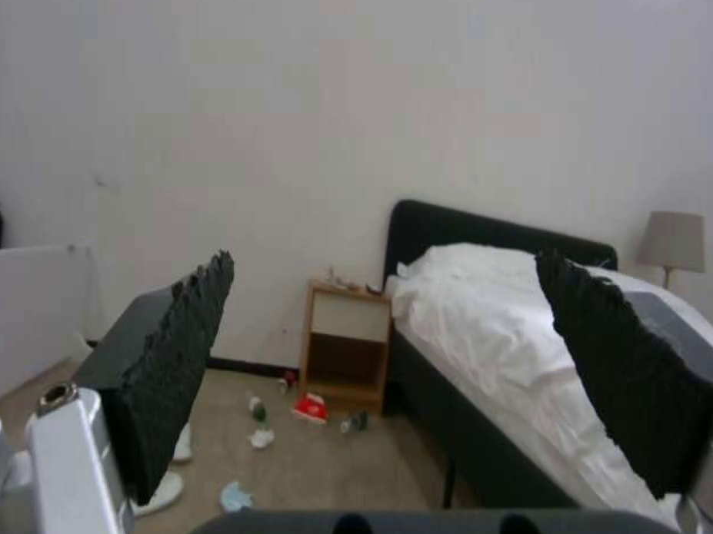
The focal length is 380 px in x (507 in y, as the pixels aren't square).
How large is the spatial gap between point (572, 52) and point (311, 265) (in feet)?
5.849

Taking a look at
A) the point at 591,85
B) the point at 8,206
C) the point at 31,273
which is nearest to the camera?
the point at 31,273

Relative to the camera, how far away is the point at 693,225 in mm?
2136

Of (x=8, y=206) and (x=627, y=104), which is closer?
(x=8, y=206)

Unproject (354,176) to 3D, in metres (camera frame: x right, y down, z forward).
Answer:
(-0.012, -0.376, 2.055)

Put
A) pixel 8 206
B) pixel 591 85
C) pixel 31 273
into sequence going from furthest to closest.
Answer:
pixel 591 85
pixel 8 206
pixel 31 273

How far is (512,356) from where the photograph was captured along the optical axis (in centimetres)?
88.1

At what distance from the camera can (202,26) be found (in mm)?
1852

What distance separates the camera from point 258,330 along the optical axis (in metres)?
2.021

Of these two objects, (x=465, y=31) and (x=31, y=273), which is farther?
(x=465, y=31)

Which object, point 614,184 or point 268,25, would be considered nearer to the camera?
point 268,25

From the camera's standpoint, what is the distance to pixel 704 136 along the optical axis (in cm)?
238.9

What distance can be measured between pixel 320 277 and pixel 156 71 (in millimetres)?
1127

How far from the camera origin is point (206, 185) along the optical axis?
1936 mm

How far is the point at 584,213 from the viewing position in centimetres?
231.8

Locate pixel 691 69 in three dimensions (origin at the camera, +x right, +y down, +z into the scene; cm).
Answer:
(207.3, -91.7, 230.4)

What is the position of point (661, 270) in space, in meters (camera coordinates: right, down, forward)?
(1.905, 0.014, 2.316)

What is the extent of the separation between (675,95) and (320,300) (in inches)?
95.01

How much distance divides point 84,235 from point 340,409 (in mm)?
1421

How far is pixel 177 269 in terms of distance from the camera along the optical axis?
1925 millimetres

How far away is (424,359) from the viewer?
56.75 inches

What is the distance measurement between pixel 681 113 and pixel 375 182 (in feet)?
6.525

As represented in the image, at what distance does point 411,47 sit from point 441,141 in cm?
41.6
